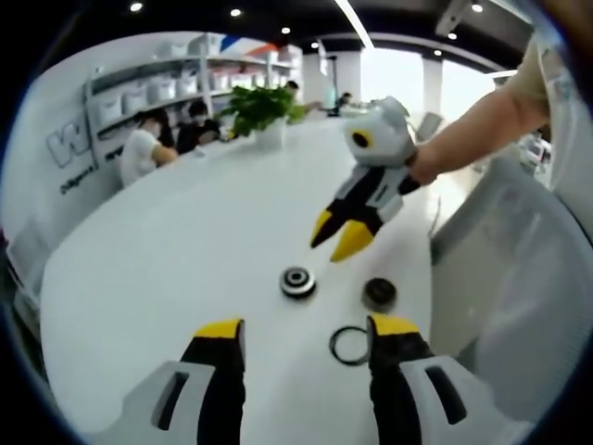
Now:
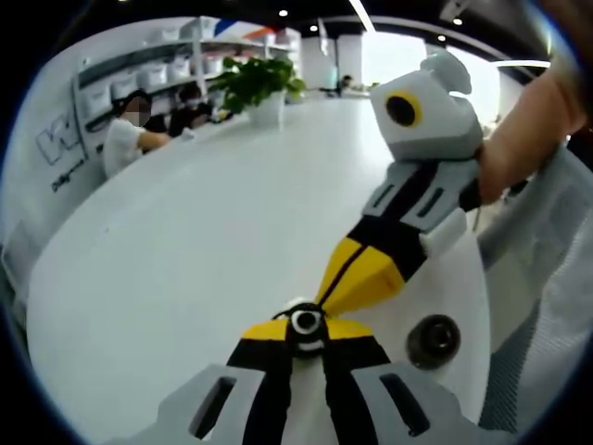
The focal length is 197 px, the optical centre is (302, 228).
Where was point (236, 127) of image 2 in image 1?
[243, 147]
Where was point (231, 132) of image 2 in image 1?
[239, 151]
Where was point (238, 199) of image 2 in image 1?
[252, 209]
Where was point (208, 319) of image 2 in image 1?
[235, 281]
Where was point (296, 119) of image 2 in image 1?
[297, 141]
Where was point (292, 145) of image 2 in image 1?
[292, 167]
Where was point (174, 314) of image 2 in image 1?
[210, 281]
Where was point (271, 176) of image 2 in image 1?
[276, 193]
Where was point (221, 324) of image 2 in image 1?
[245, 284]
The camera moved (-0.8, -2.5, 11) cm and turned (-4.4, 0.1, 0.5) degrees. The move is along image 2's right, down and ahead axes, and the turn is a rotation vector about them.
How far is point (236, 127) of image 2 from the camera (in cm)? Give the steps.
Same point in image 1: (243, 147)
Lens distortion: too large to triangulate
Estimated depth ≈ 72.1 cm
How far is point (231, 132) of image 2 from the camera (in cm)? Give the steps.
Same point in image 1: (239, 151)
Lens distortion: too large to triangulate
Estimated depth ≈ 65.8 cm
